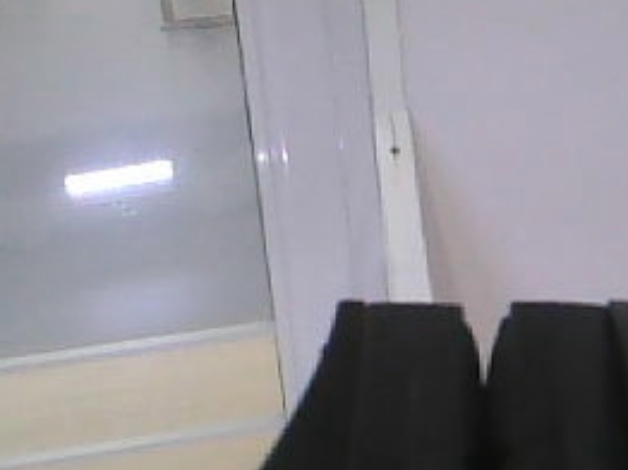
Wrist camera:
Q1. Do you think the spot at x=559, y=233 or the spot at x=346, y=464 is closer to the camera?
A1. spot at x=346, y=464

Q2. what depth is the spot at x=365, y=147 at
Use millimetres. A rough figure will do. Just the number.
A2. 1072

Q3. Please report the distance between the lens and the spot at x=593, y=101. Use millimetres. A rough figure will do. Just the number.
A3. 1056

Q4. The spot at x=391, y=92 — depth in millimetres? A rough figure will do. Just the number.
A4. 1050

